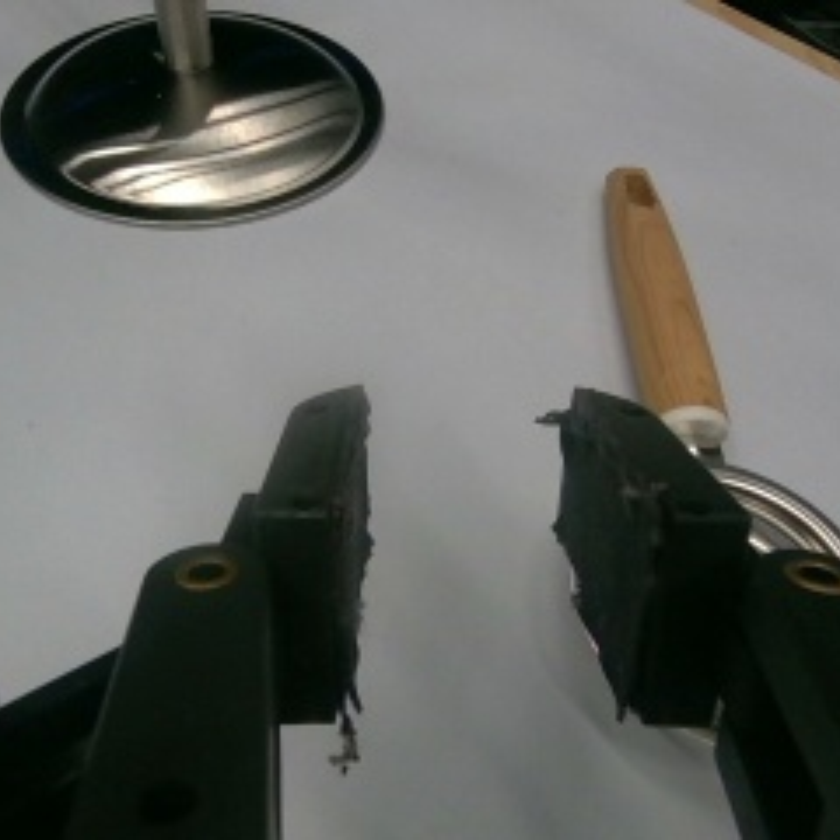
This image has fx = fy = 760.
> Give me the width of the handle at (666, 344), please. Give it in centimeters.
2.1 cm.
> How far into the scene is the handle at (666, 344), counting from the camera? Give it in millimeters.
216 mm.
